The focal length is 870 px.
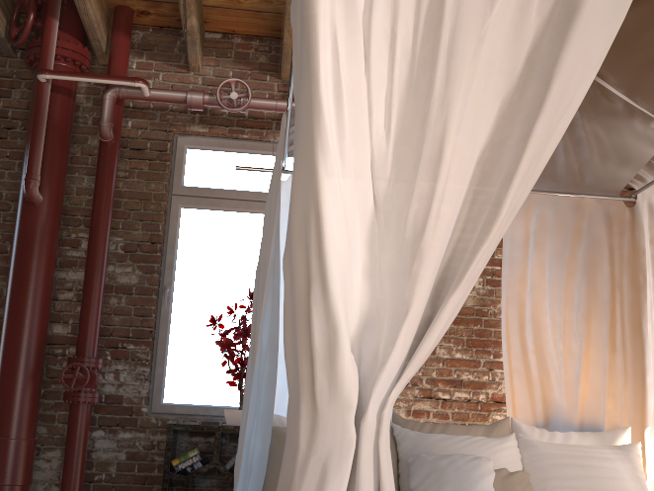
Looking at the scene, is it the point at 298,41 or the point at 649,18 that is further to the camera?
the point at 649,18

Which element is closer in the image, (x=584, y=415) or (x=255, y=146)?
(x=584, y=415)

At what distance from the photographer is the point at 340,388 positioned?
6.15ft

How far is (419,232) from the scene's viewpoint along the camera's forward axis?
77.6 inches

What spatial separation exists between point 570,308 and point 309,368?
266 centimetres

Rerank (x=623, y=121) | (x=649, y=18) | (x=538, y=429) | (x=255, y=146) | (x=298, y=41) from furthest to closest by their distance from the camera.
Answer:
(x=255, y=146) > (x=538, y=429) > (x=623, y=121) > (x=649, y=18) > (x=298, y=41)

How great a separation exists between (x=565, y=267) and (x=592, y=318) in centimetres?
29

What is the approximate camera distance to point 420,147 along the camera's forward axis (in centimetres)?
203

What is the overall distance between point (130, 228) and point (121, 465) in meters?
1.44

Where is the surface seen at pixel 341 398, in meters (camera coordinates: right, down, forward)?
(0.03, 0.33, 1.87)

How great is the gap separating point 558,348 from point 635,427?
22.1 inches

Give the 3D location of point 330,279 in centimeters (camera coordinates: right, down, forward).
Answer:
(1, 7, 190)

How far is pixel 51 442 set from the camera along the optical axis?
5.19 m

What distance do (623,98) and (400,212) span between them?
204 centimetres

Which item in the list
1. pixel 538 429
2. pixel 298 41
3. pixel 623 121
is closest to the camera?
pixel 298 41

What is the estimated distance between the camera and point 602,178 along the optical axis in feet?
14.0

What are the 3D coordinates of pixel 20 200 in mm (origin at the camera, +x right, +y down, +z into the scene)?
(-1798, -265, 5204)

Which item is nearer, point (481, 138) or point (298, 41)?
point (481, 138)

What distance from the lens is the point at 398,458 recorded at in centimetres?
400

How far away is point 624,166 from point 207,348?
8.99ft

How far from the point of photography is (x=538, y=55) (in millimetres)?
2133

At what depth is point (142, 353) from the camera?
17.5 ft

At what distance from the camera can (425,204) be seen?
6.53 ft
